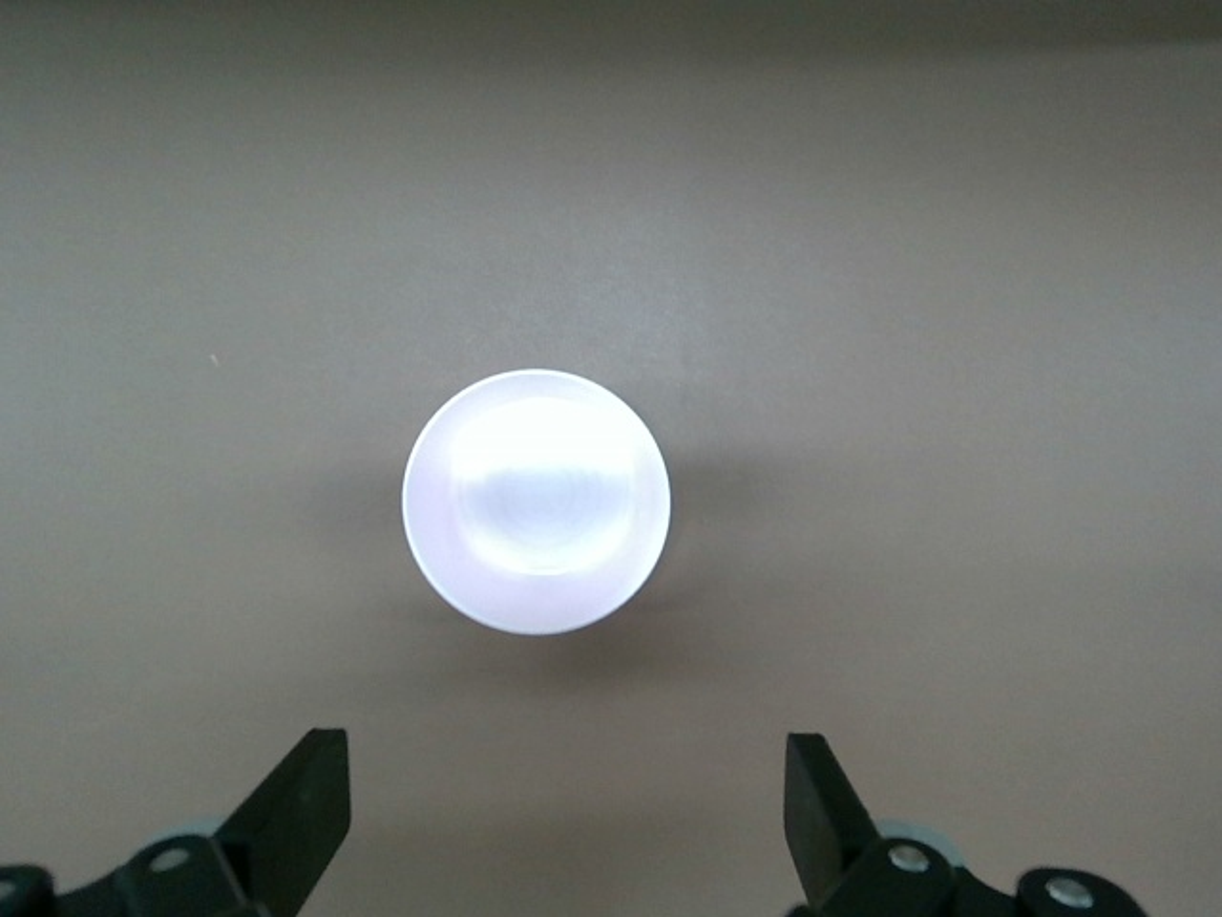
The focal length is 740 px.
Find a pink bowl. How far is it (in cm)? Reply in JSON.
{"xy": [537, 501], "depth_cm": 37.3}
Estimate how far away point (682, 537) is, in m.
0.378
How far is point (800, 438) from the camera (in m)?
0.377
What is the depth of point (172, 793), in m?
0.375
